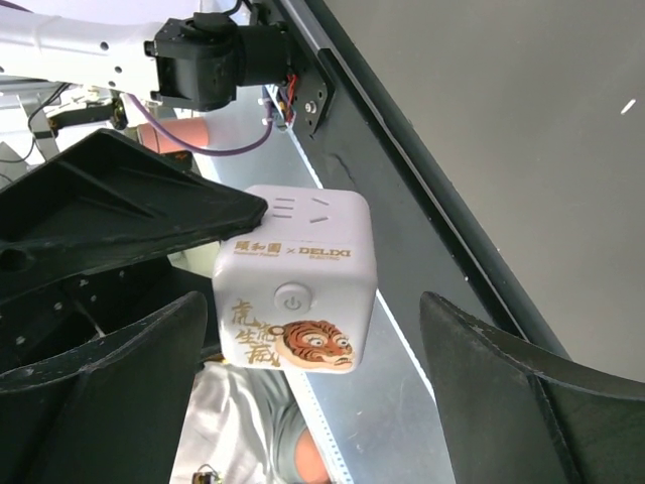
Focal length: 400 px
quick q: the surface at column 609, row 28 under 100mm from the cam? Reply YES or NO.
NO
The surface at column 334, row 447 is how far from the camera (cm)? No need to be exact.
about 70cm
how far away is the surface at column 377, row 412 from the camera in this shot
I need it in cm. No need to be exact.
about 51cm
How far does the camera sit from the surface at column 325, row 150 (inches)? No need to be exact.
about 18in
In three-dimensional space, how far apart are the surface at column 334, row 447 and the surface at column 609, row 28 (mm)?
about 697mm
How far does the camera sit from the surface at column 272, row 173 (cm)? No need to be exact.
about 60cm
